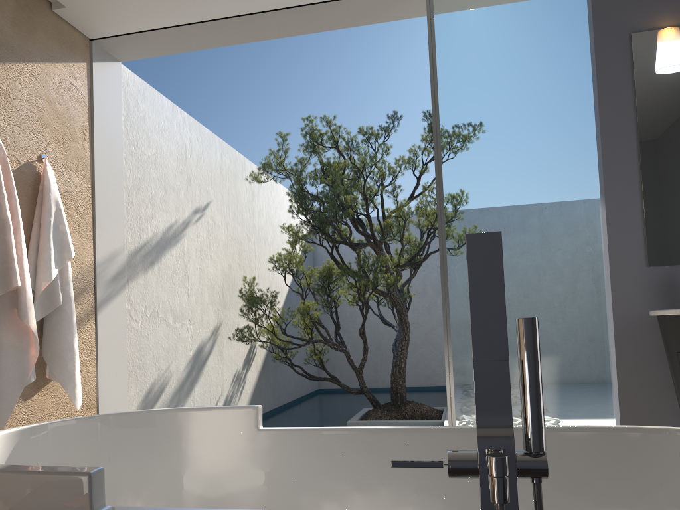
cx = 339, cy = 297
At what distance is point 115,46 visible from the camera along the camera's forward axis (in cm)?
411

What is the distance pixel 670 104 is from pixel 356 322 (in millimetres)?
6710

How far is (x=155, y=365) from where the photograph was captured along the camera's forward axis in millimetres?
4623

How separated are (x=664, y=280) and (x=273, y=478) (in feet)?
7.79

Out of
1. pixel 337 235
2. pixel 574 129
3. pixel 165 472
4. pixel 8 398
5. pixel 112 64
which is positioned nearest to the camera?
pixel 165 472

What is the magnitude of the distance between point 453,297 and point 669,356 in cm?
116

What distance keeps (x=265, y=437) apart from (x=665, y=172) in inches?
101

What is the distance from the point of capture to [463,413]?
339cm

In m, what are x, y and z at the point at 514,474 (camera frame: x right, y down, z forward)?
(0.25, 0.26, 0.85)

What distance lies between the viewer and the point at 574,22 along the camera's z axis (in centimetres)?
336

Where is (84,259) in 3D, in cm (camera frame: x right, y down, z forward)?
(-166, -25, 383)

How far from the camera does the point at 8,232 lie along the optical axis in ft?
9.97

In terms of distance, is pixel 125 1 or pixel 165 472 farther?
pixel 125 1

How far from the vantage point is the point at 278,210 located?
7972mm

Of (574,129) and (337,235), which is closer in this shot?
(574,129)

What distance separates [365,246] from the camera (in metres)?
5.98

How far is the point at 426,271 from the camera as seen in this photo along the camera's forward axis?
930 centimetres

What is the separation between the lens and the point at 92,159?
398 centimetres

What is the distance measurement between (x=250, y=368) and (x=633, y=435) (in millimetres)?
5336

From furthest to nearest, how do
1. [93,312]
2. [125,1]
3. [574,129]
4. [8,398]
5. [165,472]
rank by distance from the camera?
[93,312], [125,1], [574,129], [8,398], [165,472]

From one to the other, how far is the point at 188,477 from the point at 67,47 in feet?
10.3

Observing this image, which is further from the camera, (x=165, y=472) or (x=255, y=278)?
(x=255, y=278)

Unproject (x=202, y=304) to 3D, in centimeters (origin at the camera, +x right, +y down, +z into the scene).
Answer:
(-129, 6, 550)
